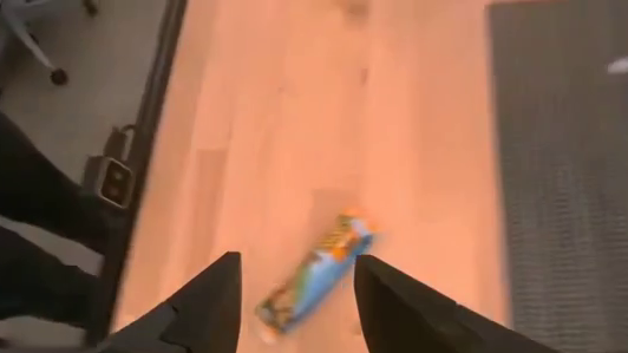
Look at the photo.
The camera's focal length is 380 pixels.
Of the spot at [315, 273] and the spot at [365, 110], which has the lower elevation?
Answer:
The spot at [365, 110] is lower.
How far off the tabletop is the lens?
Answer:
It's 344mm up.
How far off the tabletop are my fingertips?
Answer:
I'd estimate 236mm.
